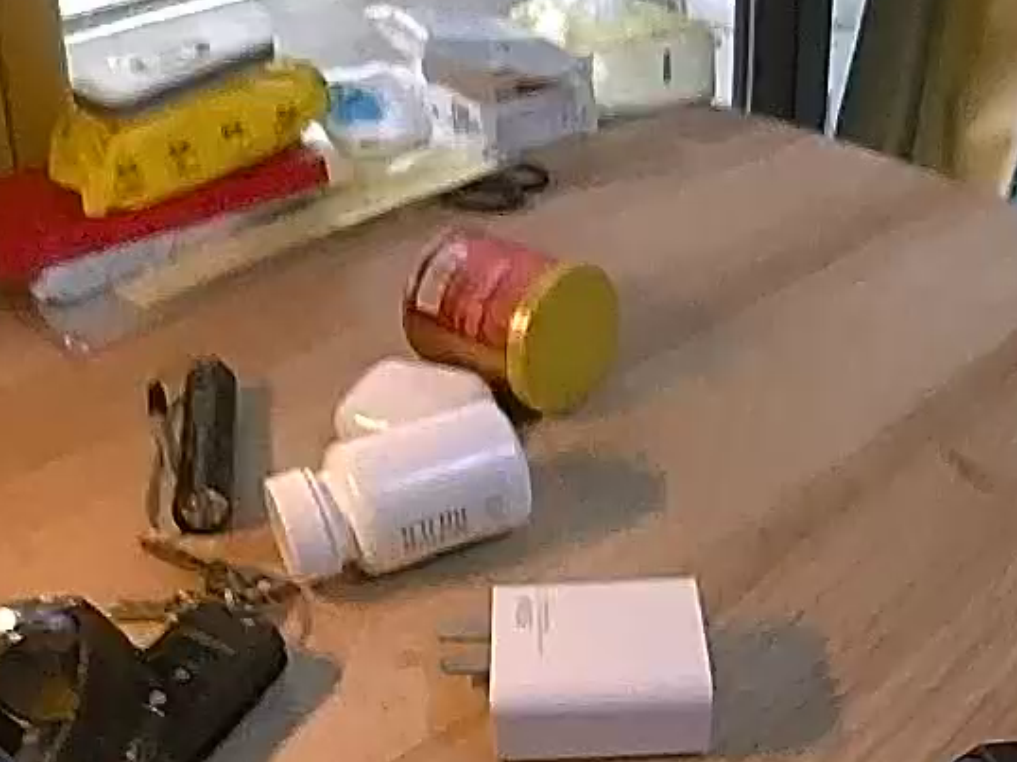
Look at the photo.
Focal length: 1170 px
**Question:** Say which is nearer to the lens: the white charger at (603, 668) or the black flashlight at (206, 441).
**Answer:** white charger

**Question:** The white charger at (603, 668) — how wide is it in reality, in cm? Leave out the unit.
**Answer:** 5.8

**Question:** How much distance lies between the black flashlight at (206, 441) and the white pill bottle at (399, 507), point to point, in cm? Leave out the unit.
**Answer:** 10.0

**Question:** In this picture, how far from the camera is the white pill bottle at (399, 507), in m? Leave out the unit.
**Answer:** 0.346

